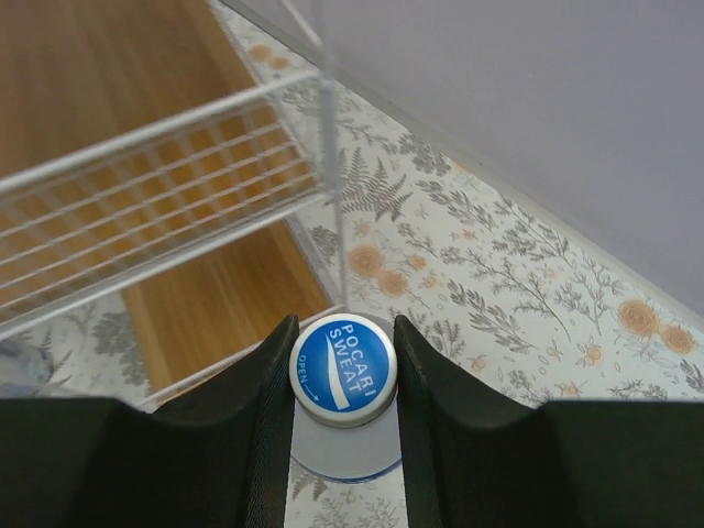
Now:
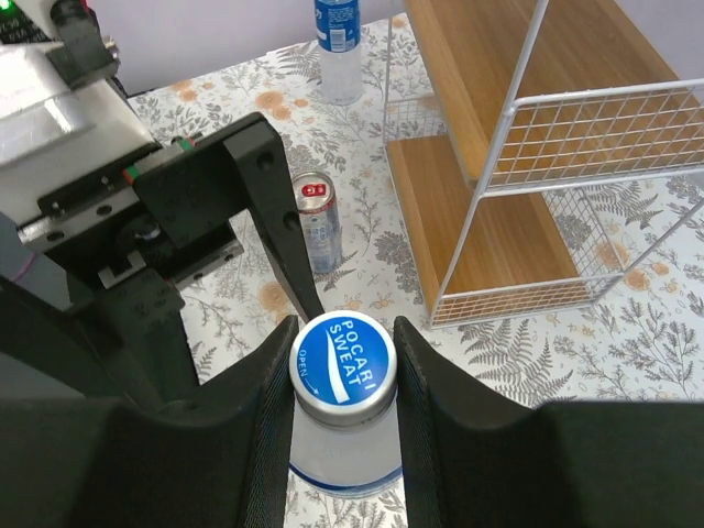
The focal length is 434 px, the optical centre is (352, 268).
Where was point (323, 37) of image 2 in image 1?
out of view
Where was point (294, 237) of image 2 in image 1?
moved
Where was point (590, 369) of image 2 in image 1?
hidden
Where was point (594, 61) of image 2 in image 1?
[155, 87]
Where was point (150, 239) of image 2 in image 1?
out of view
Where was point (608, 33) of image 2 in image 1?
[182, 42]
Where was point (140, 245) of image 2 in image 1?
out of view
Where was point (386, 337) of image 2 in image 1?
moved
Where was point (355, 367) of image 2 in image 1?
moved
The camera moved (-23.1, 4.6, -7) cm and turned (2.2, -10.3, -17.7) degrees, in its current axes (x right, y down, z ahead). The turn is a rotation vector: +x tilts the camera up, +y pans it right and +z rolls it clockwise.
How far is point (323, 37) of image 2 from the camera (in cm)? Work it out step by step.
Same point in image 1: out of view, so can't triangulate
Depth by eye ≈ 60.6 cm
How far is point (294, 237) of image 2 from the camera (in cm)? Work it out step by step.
Same point in image 1: it moved, so can't triangulate
Depth by eye ≈ 20.4 cm
